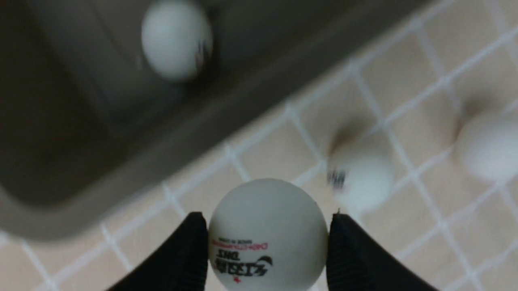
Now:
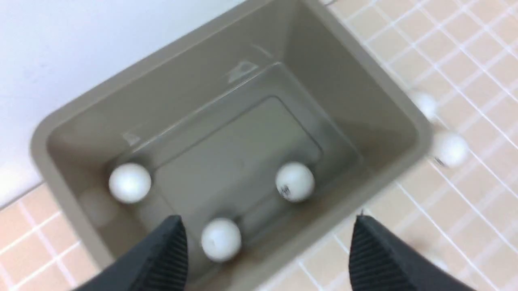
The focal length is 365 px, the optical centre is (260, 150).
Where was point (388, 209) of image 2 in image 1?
[450, 30]
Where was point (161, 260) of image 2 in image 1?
on the gripper
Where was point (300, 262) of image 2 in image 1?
[292, 102]
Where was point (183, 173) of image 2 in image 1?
out of view
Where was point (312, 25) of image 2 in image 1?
out of view
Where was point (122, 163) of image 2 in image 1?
out of view
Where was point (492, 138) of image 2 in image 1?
out of view
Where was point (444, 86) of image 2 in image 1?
out of view
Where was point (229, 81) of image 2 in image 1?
out of view
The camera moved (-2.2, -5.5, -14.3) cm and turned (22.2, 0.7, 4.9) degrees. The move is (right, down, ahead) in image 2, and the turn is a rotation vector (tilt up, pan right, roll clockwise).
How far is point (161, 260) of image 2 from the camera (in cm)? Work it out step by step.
Match in image 1: it moves with the camera, so can't triangulate
Depth by eye ≈ 9.2 cm
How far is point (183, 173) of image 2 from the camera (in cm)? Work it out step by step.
Match in image 1: out of view, so can't triangulate
Depth by eye ≈ 39.8 cm
